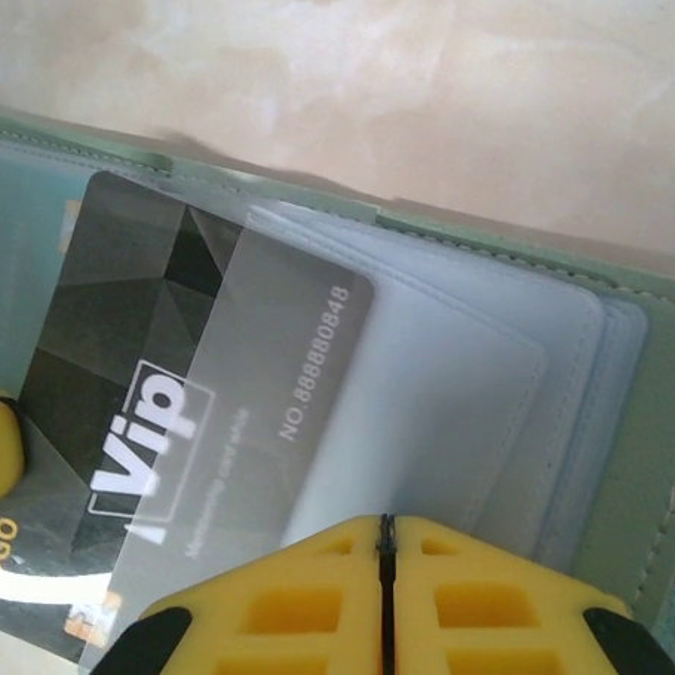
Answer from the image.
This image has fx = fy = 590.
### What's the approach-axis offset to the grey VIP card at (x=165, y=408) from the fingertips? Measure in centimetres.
1.5 centimetres in the pointing direction.

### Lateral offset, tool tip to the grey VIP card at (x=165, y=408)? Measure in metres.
Best guess: 0.038 metres to the left.

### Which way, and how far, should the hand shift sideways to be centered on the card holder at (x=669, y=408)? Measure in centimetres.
Approximately 3.9 centimetres to the right.

